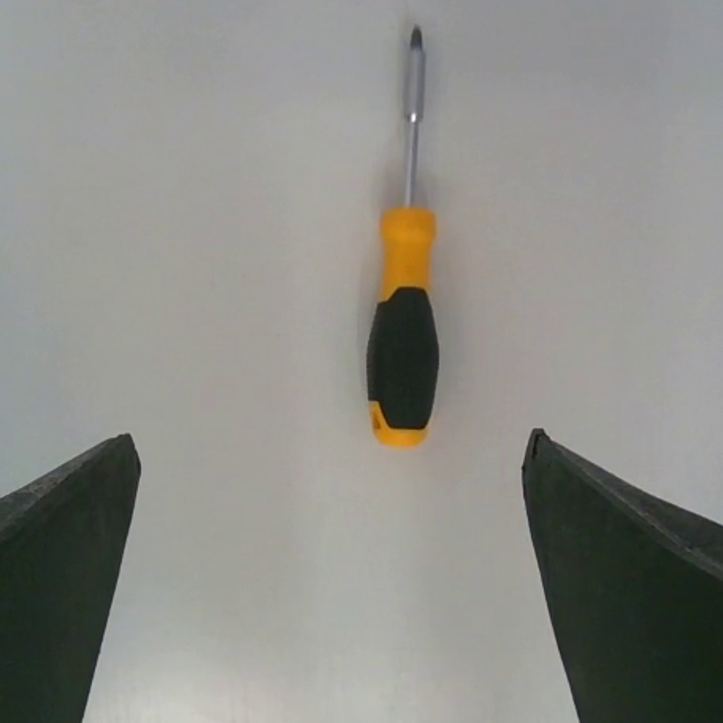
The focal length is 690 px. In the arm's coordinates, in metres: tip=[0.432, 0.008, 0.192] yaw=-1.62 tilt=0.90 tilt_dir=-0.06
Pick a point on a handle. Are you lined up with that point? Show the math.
Handle: at (400, 360)
Going straight down, the gripper lands at: (327, 414)
Offset right in the picture ≈ 0.032 m
Offset up in the picture ≈ 0.025 m
Picture right, in the arm's axes = (cos(yaw), sin(yaw)) = (cos(-1.62), sin(-1.62)) = (-0.049, -0.999)
Picture up, in the arm's axes = (-sin(yaw), cos(yaw)) = (0.999, -0.049)
Move = offset right × picture right + offset up × picture up = 0.032 × (-0.049, -0.999) + 0.025 × (0.999, -0.049) = (0.023, -0.033) m
Goal = tip + move = (0.432, 0.008) + (0.023, -0.033) = (0.455, -0.025) m
Length of the move = √(0.023² + (-0.033)²) = 0.040 m
Lined up (within 0.02 m)? 0.040 ≥ 0.02, so no
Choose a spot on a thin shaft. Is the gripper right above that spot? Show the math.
Thin shaft: at (413, 122)
Going straight down, the gripper lands at: (327, 414)
Offset right in the picture ≈ 0.040 m
Offset up in the picture ≈ 0.137 m
Picture right, in the arm's axes = (cos(yaw), sin(yaw)) = (cos(-1.62), sin(-1.62)) = (-0.049, -0.999)
Picture up, in the arm's axes = (-sin(yaw), cos(yaw)) = (0.999, -0.049)
Move = offset right × picture right + offset up × picture up = 0.040 × (-0.049, -0.999) + 0.137 × (0.999, -0.049) = (0.135, -0.047) m
Goal = tip + move = (0.432, 0.008) + (0.135, -0.047) = (0.567, -0.039) m
Length of the move = √(0.135² + (-0.047)²) = 0.143 m
Lined up (within 0.02 m)? 0.143 ≥ 0.02, so no
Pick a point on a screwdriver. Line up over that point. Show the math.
Screwdriver: at (403, 273)
Going straight down, the gripper lands at: (327, 414)
Offset right in the picture ≈ 0.034 m
Offset up in the picture ≈ 0.063 m
Picture right, in the arm's axes = (cos(yaw), sin(yaw)) = (cos(-1.62), sin(-1.62)) = (-0.049, -0.999)
Picture up, in the arm's axes = (-sin(yaw), cos(yaw)) = (0.999, -0.049)
Move = offset right × picture right + offset up × picture up = 0.034 × (-0.049, -0.999) + 0.063 × (0.999, -0.049) = (0.061, -0.037) m
Goal = tip + move = (0.432, 0.008) + (0.061, -0.037) = (0.493, -0.029) m
Length of the move = √(0.061² + (-0.037)²) = 0.071 m
Lined up before the move (within 0.02 m)? 0.071 ≥ 0.02, so no
